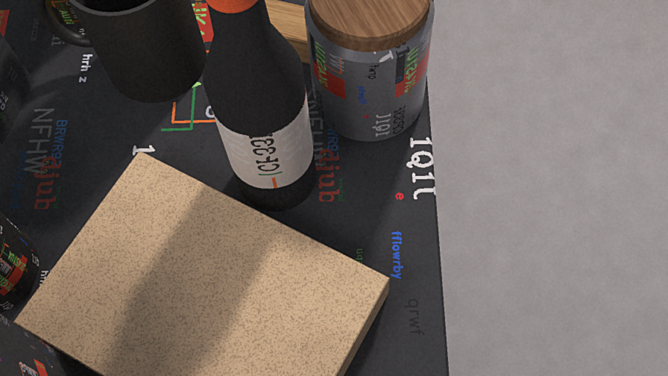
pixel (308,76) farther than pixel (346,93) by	8.9 centimetres
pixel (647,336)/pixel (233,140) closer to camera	Pixel (233,140)
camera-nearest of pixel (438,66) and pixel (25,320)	Pixel (25,320)
